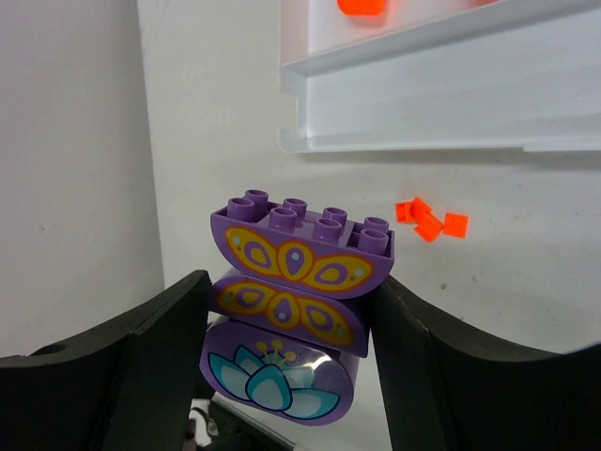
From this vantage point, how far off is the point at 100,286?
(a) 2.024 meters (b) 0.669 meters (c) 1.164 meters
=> b
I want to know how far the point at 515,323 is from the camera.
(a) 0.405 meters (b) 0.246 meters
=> b
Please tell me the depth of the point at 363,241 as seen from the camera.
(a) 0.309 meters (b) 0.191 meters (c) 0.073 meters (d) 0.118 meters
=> d
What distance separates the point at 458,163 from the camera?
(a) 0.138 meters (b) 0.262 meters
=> b
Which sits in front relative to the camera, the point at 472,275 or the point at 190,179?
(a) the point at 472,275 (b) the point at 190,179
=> a
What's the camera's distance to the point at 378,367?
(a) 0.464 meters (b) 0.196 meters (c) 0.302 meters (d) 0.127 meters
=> d
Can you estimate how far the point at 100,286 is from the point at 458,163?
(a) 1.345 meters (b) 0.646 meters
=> b
